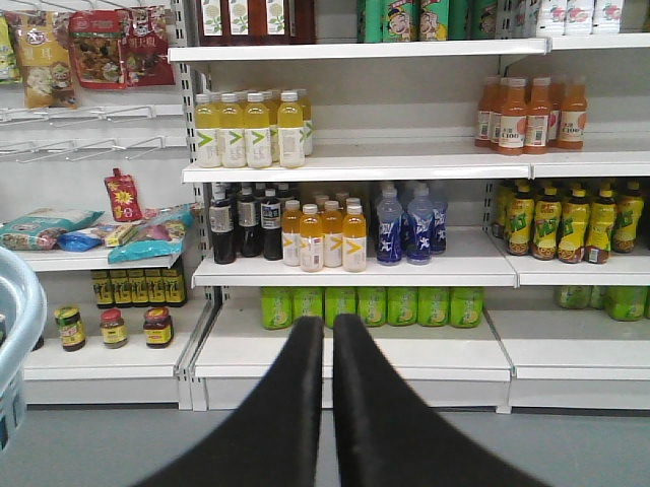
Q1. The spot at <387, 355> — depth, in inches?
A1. 57.6 inches

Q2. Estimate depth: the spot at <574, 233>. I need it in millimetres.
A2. 1376 millimetres

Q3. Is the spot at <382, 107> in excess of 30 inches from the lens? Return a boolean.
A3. True

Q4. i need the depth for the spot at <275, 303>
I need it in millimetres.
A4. 1556 millimetres

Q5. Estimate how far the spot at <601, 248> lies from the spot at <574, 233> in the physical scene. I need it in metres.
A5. 0.086 metres

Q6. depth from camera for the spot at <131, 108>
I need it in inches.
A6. 61.4 inches

